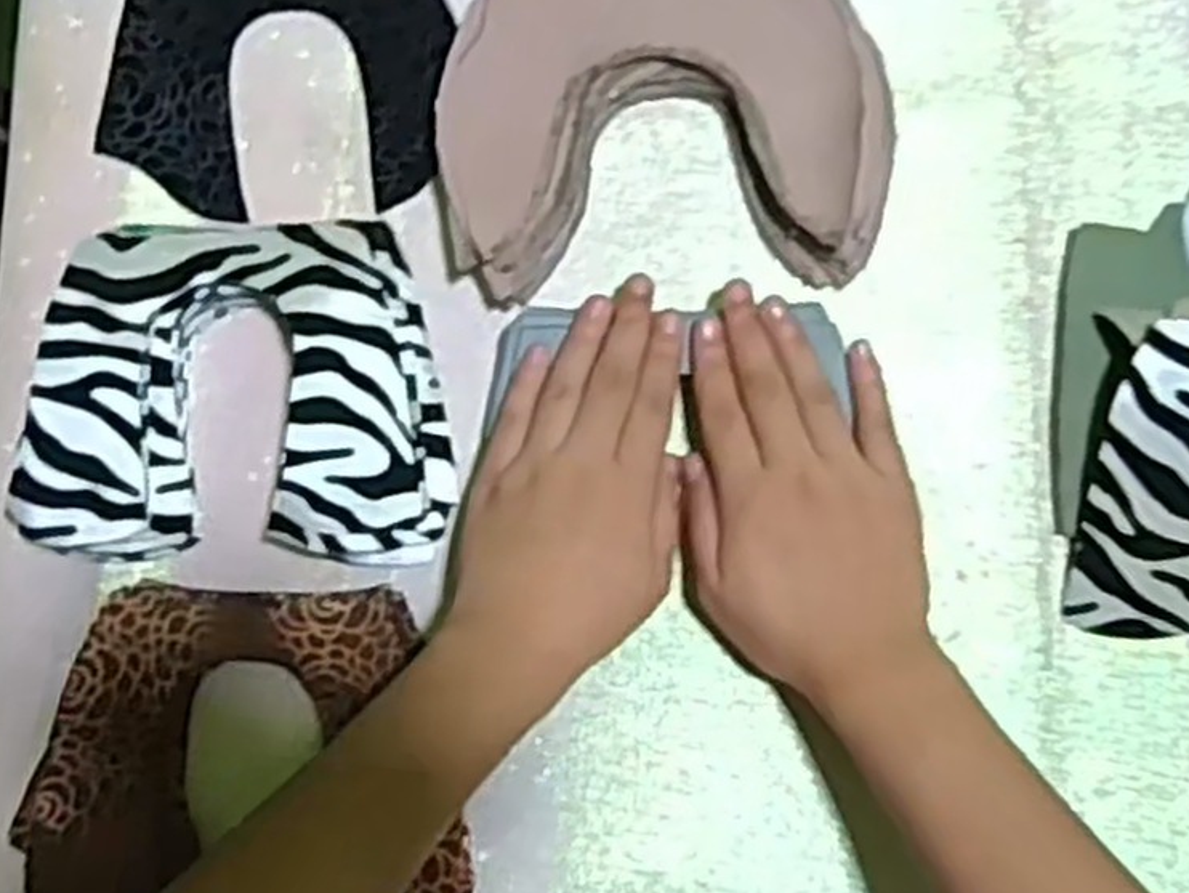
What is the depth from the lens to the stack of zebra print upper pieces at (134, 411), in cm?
52.2
